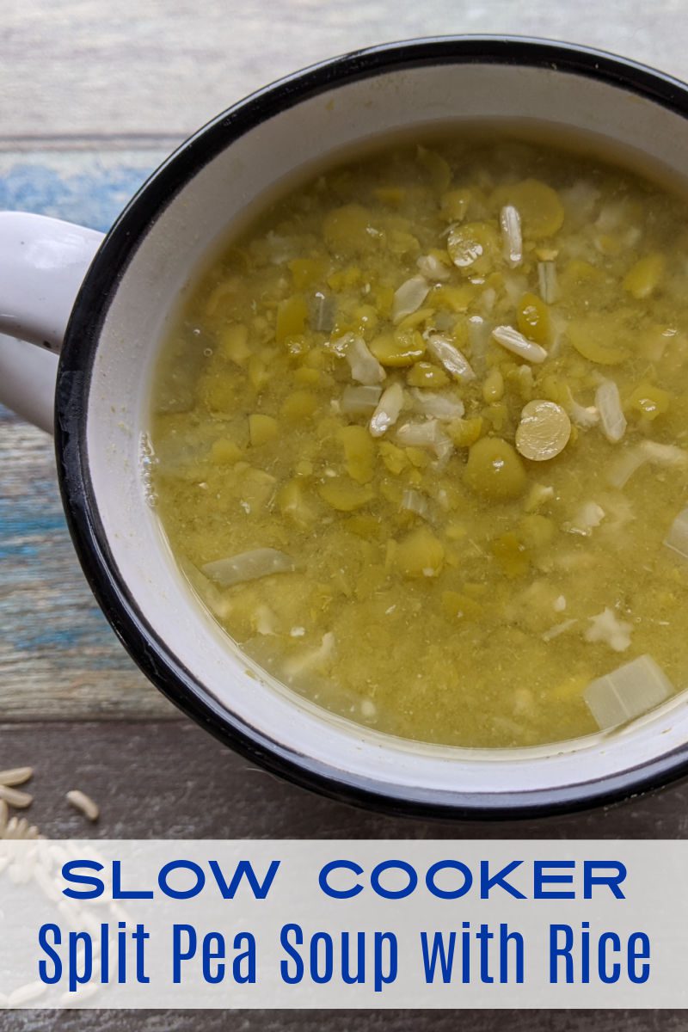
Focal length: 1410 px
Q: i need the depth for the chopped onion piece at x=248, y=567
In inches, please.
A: Approx. 8.0 in
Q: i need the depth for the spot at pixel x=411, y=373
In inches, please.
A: Approx. 7.9 in
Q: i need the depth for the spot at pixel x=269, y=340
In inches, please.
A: Approx. 8.0 in
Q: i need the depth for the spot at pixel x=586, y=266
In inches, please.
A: Approx. 7.9 in
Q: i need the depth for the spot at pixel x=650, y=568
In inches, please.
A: Approx. 7.8 in
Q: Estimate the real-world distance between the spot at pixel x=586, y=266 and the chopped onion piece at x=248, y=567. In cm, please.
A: Approx. 6.4 cm
